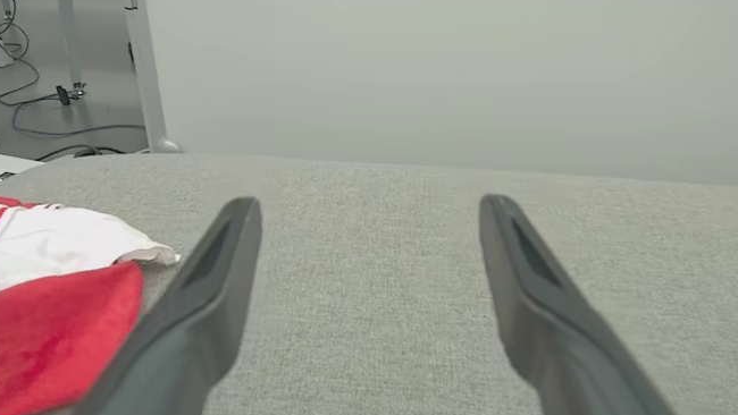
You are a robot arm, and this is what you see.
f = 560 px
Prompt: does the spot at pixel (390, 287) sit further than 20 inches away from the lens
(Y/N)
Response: N

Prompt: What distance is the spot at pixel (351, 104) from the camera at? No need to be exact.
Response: 0.69 metres

